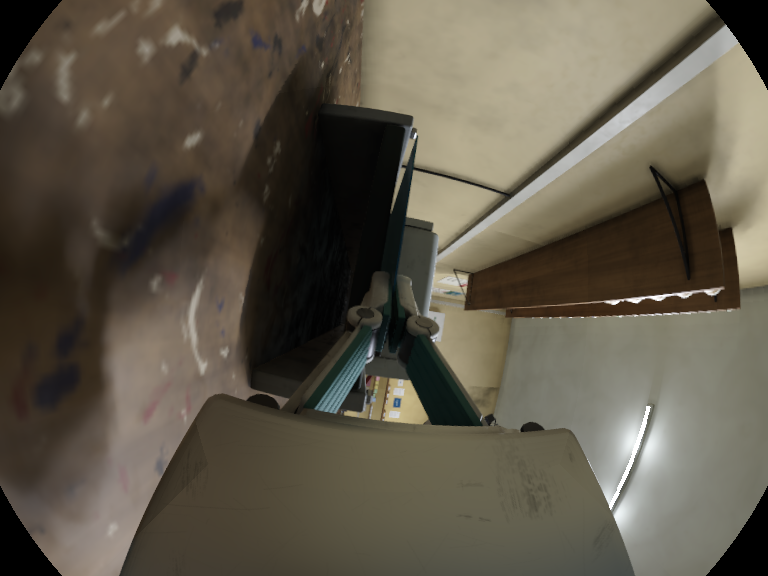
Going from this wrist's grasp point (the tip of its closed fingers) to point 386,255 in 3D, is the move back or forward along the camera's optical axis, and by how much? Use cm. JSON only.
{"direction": "forward", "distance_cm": 9.9}

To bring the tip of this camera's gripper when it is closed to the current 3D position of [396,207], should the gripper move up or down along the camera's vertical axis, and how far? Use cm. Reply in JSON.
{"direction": "up", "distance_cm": 8.7}

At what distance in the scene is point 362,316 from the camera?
120 millimetres

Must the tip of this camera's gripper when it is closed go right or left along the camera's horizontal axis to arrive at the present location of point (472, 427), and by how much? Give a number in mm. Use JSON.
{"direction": "right", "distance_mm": 20}

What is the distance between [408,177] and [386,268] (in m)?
0.088

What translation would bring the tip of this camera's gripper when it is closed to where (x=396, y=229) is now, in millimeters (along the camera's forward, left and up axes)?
(32, -7, 54)

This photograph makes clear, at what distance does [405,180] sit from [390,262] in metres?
0.069

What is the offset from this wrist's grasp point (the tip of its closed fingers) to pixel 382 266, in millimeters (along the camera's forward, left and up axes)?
(137, 5, 33)

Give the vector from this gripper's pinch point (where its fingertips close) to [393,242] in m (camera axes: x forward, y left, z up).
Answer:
(0.039, -0.004, 0.045)

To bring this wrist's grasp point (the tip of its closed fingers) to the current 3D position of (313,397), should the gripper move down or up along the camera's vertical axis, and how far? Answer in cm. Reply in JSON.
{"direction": "down", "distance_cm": 2.7}

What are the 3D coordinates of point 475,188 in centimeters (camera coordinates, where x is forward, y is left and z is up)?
(67.8, -26.2, 28.5)

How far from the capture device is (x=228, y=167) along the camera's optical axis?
4.19 inches

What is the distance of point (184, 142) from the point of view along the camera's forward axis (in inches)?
2.71

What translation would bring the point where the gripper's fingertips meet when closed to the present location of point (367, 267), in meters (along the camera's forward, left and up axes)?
(0.027, 0.016, 0.023)

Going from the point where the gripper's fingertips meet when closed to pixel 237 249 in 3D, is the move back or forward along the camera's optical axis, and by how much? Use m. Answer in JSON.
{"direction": "back", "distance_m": 0.034}

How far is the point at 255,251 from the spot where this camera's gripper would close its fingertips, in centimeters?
9.9

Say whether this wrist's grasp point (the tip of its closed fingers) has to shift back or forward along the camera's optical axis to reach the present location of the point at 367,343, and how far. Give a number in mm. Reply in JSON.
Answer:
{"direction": "back", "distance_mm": 55}

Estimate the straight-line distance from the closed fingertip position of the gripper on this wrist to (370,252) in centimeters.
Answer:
4.7

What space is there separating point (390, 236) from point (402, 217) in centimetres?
8.8

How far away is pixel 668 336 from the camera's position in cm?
102.4
